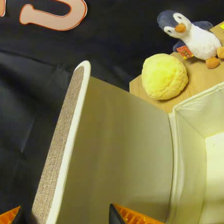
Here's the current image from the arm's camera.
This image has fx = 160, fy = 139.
(1) Quick one: the spot at column 119, row 141 or the spot at column 10, row 90, which is farther out from the camera?
Solution: spot at column 10, row 90
(2) Is the camera more than 97 centimeters away from the spot at column 37, row 30? Answer yes or no.
Solution: no
(3) From the camera's point of view, is the spot at column 28, row 91 more than 100 centimeters away? Answer yes or no.
Solution: no
(4) The yellow plush near column 165, row 76: more than 100 centimeters from the lens or not? Answer yes or no.
Solution: no
(5) Work out how far the spot at column 119, row 141 is from the yellow plush near column 165, row 76. Give it in cm. Leave out the unit.
Solution: 36.3
(6) How much distance separates the camera from the spot at column 4, row 182? Give it in cm. Leave out the unit.
Solution: 54.6
